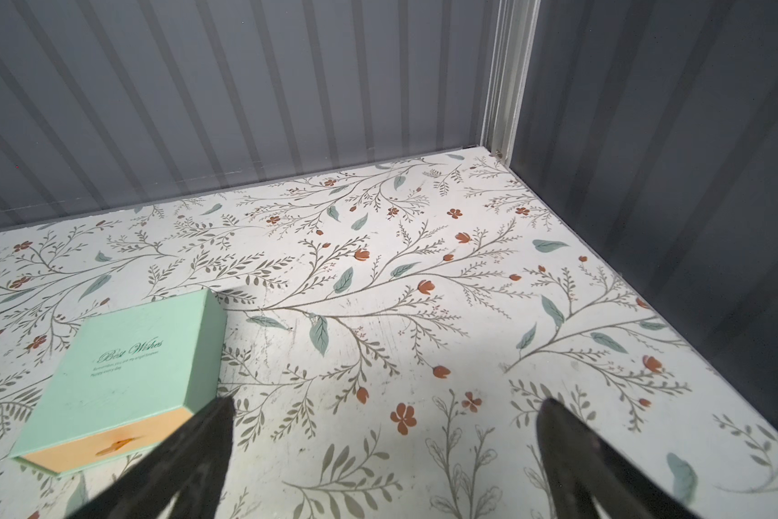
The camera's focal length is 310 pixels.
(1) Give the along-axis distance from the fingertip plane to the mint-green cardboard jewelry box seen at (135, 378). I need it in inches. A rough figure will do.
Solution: 3in.
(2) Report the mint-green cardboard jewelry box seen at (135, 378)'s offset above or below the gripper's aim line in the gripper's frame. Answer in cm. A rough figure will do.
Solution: 7cm down.
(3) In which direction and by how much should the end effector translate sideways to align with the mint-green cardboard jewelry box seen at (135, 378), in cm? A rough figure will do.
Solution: 16cm to the left.
